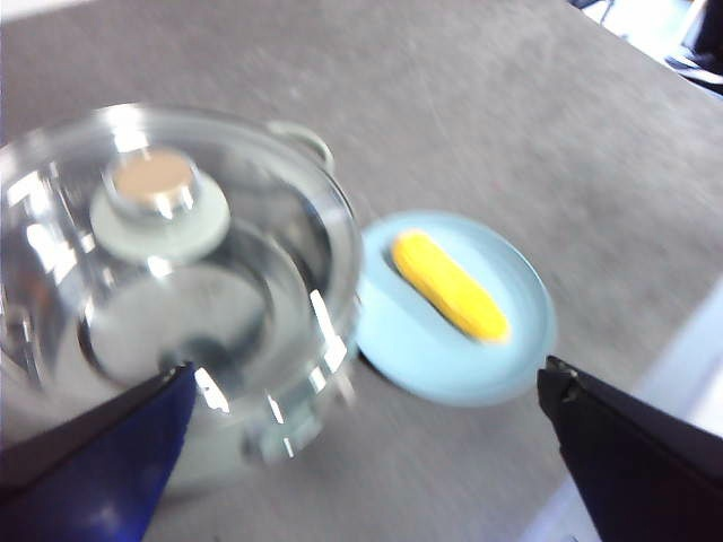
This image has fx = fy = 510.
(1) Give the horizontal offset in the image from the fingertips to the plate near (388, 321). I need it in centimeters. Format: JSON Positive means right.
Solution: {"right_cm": 1.7}
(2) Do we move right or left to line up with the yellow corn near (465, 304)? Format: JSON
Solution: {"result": "right"}
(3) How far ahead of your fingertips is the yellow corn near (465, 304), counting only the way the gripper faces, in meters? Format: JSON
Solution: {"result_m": 0.306}
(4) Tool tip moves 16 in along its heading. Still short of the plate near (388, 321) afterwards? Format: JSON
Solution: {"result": false}
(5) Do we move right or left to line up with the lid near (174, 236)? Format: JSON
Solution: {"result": "left"}
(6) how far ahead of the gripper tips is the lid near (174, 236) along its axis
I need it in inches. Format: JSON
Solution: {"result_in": 6.2}
